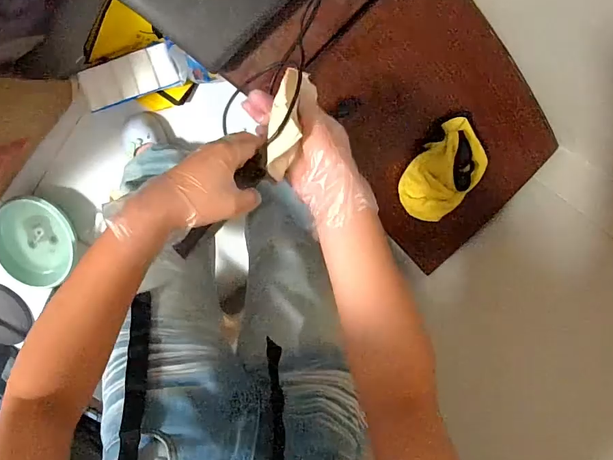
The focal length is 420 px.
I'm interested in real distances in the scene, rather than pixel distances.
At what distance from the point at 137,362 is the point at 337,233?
31.7 centimetres

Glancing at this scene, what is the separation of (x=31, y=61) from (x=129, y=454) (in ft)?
2.673

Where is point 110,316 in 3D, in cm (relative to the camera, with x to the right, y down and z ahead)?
(-15.7, 7.0, 30.6)

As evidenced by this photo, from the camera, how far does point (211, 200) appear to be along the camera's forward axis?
13.77 inches

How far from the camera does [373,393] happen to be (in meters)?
0.359

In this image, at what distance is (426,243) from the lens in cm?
75.3

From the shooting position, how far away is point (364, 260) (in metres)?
0.383

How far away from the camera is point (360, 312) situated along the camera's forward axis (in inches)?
15.19

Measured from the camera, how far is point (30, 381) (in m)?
0.267

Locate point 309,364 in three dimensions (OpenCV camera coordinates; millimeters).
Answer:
(7, 186, 563)

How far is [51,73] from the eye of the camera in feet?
2.630

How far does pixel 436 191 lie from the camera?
660mm

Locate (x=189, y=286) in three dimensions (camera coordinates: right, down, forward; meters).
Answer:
(-0.181, 0.088, 0.630)

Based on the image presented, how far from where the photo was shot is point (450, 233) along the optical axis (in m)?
0.743
